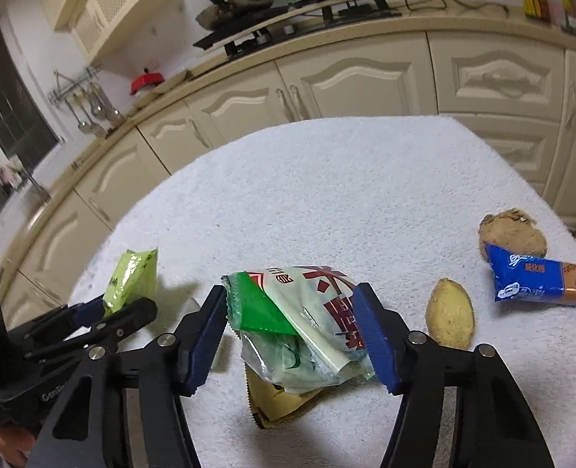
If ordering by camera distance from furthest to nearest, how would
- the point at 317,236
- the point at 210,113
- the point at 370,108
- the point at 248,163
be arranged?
the point at 210,113 → the point at 370,108 → the point at 248,163 → the point at 317,236

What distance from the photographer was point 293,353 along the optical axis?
3.76 inches

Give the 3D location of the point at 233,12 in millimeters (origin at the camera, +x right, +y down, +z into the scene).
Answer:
(-181, -718, 569)

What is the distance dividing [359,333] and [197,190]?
257 millimetres

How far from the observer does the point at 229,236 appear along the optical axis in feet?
0.687

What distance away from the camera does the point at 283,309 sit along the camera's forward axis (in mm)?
101

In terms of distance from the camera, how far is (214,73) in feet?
2.080

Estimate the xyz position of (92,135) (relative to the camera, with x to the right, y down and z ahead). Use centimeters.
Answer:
(-117.9, -57.6, 108.9)

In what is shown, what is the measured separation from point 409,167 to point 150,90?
1.632 metres

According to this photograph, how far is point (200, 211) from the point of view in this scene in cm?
25.6

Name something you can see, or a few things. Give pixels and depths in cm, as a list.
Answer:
- slippery white-and-green bag [303, 316]: 10.0 cm

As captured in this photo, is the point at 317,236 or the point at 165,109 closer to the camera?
the point at 317,236

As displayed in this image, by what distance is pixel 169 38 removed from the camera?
1019 millimetres

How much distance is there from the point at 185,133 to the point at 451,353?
3.453 ft

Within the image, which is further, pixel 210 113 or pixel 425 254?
pixel 210 113

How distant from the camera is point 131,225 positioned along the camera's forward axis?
1.049ft

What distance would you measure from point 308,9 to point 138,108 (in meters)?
1.307

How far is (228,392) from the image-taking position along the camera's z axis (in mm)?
118
